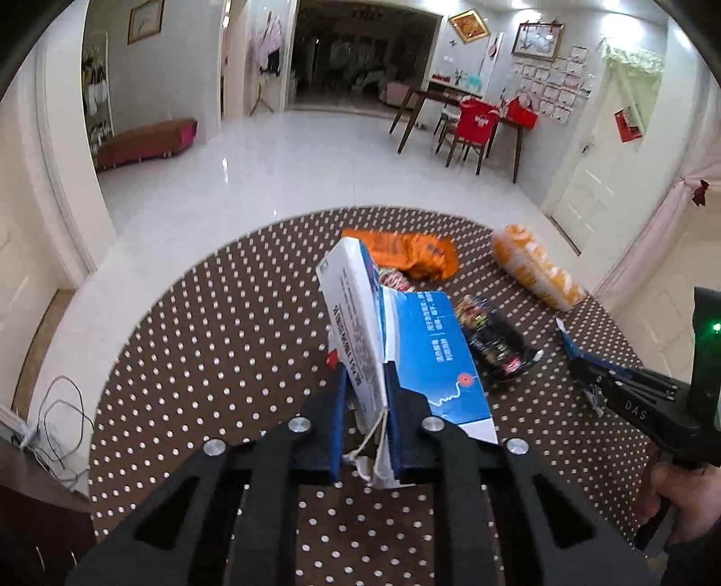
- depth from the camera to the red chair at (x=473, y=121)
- 2064 millimetres
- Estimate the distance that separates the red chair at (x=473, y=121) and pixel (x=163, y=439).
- 2870 millimetres
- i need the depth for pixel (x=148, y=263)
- 1100 millimetres
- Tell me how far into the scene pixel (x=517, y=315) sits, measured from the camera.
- 224 millimetres
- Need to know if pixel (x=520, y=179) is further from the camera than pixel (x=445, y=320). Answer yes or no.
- Yes
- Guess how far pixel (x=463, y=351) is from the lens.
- 134 millimetres
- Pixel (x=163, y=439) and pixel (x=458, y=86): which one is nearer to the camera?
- Pixel (x=163, y=439)
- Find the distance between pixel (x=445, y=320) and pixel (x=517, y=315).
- 122 millimetres
